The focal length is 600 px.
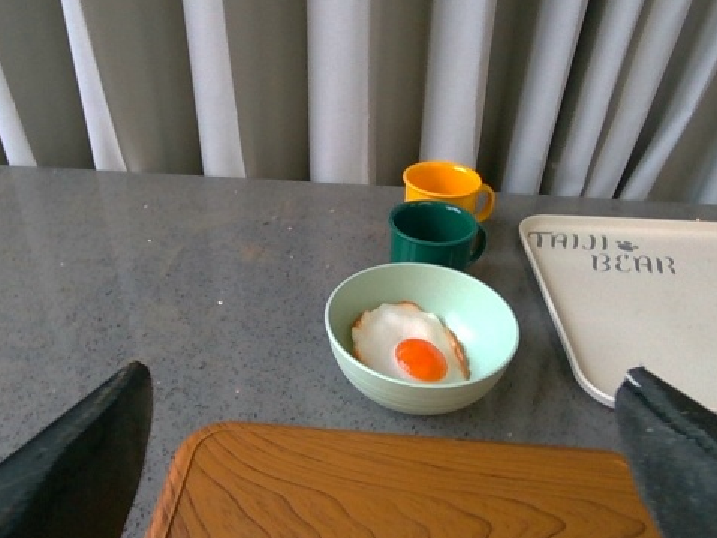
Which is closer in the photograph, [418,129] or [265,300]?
[265,300]

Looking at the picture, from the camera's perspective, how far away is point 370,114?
65.8 cm

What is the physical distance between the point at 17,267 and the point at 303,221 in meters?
0.280

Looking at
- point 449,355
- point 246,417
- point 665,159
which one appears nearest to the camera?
point 246,417

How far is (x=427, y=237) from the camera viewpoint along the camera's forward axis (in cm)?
54.1

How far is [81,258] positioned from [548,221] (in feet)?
1.553

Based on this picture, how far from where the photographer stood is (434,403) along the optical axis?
1.213ft

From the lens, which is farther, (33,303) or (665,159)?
(665,159)

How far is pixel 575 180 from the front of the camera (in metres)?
0.706

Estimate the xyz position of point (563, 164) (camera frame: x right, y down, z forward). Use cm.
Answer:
(23.5, -12.1, 69.7)

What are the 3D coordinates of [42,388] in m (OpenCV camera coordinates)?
(-0.225, 0.085, 0.414)

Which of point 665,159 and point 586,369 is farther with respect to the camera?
point 665,159

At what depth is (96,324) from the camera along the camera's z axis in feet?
1.561

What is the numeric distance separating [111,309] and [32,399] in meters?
0.106

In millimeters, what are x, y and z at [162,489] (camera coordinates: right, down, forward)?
(-113, 127, 341)

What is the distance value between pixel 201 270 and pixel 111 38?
0.280 metres

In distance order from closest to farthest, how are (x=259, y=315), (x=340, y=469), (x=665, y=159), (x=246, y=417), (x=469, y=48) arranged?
(x=340, y=469) → (x=246, y=417) → (x=259, y=315) → (x=469, y=48) → (x=665, y=159)

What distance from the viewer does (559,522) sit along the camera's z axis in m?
0.337

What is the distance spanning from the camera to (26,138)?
0.688 metres

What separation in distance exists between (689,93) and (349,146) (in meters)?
0.360

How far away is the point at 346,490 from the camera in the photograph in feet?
1.135

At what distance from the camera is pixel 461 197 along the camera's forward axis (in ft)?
1.815

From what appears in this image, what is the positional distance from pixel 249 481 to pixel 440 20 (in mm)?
476
